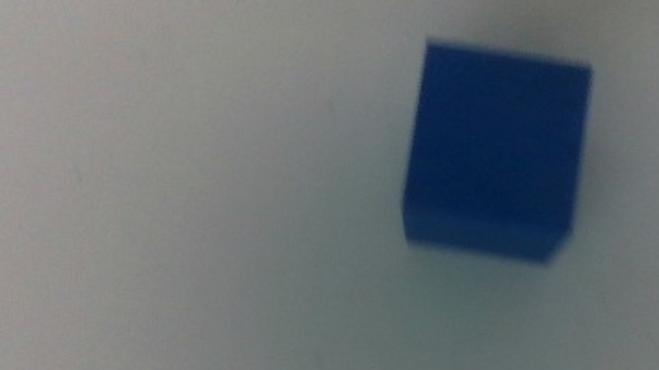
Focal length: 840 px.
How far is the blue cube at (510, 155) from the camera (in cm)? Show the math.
Actual span ≈ 4.8 cm
Opposite edges: (410, 141), (579, 165)
Apparent span = sqrt((579 - 410)^2 + (165 - 141)^2) = 171 px
Depth = focal length * actual span / apparent span = 840 * 4.8 / 171 = 23.6 cm
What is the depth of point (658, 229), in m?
0.283
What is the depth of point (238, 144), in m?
0.286
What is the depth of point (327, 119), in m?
0.288
